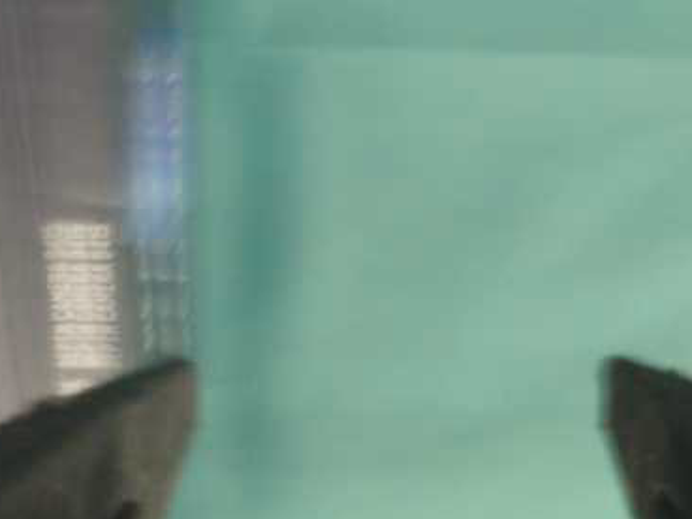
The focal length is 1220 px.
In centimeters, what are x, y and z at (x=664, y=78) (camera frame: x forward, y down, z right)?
(35.5, -5.3, 9.3)

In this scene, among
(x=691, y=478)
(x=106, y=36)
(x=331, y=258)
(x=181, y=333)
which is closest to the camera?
(x=691, y=478)

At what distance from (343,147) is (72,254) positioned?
0.108 metres

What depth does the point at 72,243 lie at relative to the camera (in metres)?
0.284

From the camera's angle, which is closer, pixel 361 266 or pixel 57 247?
pixel 57 247

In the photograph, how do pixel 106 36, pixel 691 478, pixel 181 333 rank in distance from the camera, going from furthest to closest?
1. pixel 181 333
2. pixel 106 36
3. pixel 691 478

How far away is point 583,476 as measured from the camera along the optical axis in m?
0.402

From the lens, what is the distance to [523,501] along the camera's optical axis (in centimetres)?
40.7

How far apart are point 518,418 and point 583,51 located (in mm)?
120

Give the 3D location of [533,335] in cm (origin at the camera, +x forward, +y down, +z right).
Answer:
(38.6, 2.4, 5.9)

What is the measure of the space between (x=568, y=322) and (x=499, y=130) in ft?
0.218

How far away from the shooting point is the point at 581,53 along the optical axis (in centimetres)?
35.4

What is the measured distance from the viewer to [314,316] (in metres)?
0.387

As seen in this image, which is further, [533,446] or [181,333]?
[533,446]

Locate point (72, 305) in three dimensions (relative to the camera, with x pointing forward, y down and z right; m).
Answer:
(0.289, 0.011, -0.064)

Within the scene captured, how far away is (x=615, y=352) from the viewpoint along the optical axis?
386 millimetres

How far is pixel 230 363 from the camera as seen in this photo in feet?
1.290

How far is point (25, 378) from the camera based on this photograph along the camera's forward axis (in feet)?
0.969

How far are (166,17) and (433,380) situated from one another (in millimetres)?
143

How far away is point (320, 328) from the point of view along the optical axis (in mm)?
388

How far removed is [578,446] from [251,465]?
0.109 metres

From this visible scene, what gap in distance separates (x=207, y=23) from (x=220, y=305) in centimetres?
8.7

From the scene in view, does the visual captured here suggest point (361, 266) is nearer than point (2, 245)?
No
